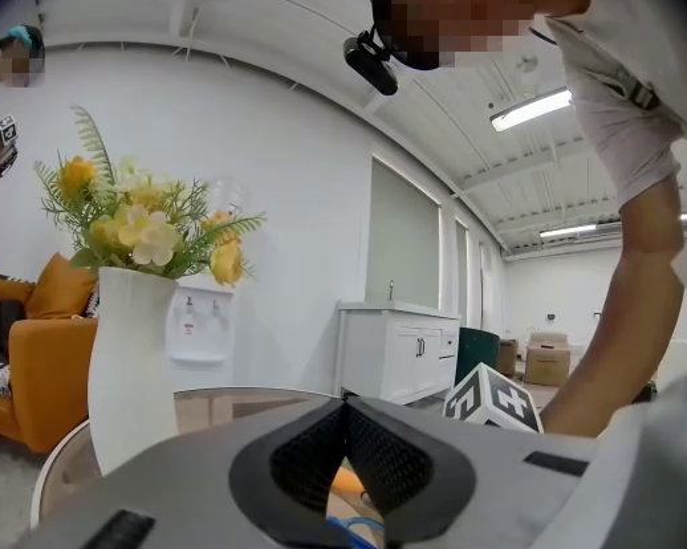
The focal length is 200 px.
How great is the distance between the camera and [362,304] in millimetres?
1264

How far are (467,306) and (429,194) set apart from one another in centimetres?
200.6

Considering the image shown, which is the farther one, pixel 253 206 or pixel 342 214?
pixel 342 214

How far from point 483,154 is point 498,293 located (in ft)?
10.09

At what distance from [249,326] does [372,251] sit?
4.116 feet

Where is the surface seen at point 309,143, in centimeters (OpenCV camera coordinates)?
(-28.5, -112.5, 156.5)

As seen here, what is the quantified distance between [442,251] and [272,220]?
2.40 m

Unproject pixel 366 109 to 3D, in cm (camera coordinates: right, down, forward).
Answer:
(22.9, -166.4, 172.1)

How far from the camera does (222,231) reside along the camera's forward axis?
0.502 feet

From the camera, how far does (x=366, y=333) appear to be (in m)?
1.21

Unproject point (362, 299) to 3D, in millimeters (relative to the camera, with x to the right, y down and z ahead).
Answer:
(161, 204, 1653)

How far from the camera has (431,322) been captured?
1.34 m

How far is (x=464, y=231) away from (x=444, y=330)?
279.3 cm

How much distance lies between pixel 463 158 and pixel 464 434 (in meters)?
3.27

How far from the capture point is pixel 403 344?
114.6 cm

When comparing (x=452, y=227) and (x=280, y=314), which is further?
(x=452, y=227)

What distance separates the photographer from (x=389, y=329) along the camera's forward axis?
1.09m

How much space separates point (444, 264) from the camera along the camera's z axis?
2748mm

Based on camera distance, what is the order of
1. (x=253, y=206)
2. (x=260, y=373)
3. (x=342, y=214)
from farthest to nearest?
(x=342, y=214)
(x=253, y=206)
(x=260, y=373)

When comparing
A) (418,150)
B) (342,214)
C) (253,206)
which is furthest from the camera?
(418,150)

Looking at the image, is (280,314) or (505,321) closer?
(280,314)

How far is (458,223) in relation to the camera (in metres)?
3.31

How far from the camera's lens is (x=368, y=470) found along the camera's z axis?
0.209 ft
